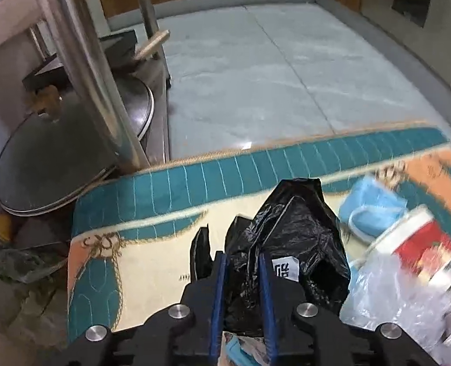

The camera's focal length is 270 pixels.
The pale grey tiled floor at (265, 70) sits 825 millimeters from the camera.
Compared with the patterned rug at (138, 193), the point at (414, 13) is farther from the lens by 340 millimeters.
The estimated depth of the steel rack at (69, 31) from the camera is 161 millimeters.
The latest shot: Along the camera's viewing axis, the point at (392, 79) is 777 millimeters out.
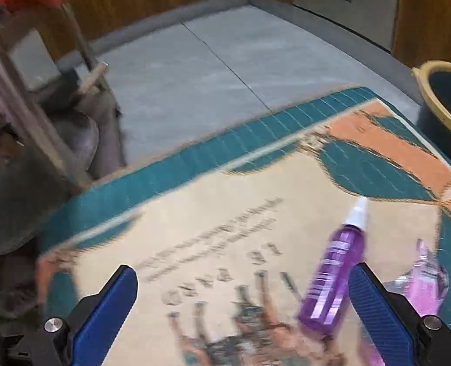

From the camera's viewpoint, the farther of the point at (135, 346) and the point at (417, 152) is the point at (417, 152).
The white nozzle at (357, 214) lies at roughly 213 millimeters from the camera.
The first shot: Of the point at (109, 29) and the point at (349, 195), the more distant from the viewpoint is the point at (109, 29).
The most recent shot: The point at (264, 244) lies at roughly 238 millimeters from the camera.
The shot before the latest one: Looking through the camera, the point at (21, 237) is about 357 millimeters away.
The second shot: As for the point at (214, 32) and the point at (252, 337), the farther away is the point at (214, 32).
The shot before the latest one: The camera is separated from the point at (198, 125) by 687 millimeters.
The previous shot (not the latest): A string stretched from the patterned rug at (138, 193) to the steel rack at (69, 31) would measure 176 millimeters.
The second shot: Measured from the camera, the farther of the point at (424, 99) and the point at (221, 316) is the point at (424, 99).
